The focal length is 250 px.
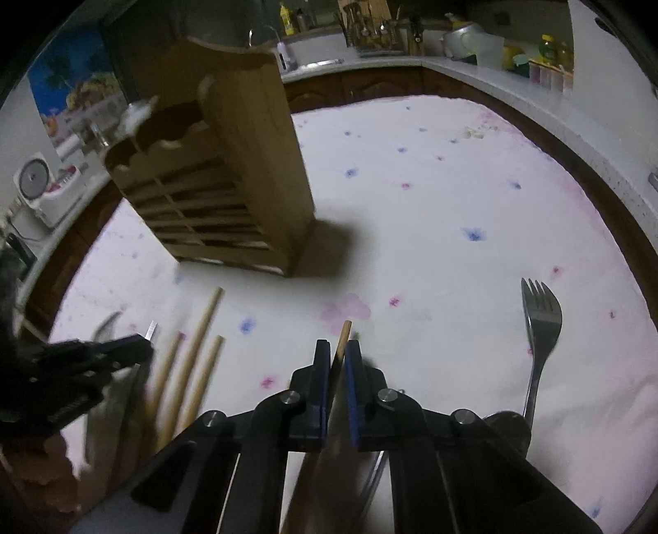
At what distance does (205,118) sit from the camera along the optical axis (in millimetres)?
88

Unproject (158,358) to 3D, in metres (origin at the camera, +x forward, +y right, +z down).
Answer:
(0.157, -0.136, 0.059)

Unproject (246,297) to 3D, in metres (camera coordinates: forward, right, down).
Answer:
(0.174, -0.062, 0.011)

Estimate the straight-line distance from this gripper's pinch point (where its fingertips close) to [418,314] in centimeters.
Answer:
5.2

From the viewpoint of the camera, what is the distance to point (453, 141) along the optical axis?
257 mm

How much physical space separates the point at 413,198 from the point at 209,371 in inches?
8.12

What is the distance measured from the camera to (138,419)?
127 millimetres

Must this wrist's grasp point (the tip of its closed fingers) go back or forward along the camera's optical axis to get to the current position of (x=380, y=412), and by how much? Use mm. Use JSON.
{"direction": "back", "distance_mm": 60}

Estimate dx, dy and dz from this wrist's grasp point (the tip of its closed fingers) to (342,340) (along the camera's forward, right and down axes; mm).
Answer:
(6, 4, -5)

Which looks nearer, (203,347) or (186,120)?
(186,120)

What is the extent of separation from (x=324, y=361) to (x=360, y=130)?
0.332 meters

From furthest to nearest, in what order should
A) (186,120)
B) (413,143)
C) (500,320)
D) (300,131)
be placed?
(300,131) > (413,143) > (500,320) > (186,120)

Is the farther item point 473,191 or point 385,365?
point 473,191

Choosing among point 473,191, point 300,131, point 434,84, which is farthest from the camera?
point 434,84

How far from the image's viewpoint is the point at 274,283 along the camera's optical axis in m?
0.177

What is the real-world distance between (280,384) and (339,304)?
60 millimetres

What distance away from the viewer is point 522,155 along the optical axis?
21.9 centimetres

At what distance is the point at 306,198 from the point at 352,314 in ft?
0.312

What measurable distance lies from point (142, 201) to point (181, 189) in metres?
0.060

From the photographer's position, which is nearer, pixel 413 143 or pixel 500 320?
pixel 500 320

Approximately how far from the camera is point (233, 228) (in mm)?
155

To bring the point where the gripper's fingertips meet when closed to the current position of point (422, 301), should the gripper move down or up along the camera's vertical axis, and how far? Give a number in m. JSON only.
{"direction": "up", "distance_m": 0.025}

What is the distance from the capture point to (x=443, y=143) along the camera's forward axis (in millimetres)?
256

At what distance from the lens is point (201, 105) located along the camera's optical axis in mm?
82

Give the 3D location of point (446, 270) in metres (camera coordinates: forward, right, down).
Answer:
(0.154, 0.073, -0.008)

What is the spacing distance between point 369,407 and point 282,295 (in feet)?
0.371

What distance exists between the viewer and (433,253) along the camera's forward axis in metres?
0.164
